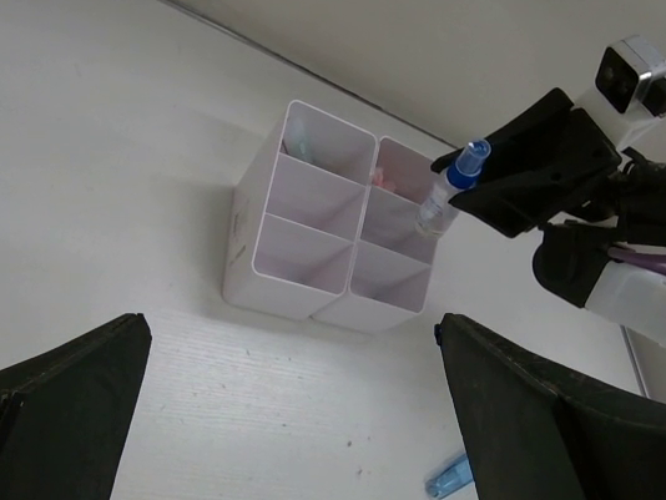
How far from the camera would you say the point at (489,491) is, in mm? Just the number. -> 111
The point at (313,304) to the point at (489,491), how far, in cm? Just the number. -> 35.3
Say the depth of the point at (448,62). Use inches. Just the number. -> 27.8
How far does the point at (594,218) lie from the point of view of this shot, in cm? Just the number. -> 46.2
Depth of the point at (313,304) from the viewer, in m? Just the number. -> 0.459
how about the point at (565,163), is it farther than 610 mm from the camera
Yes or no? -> No.
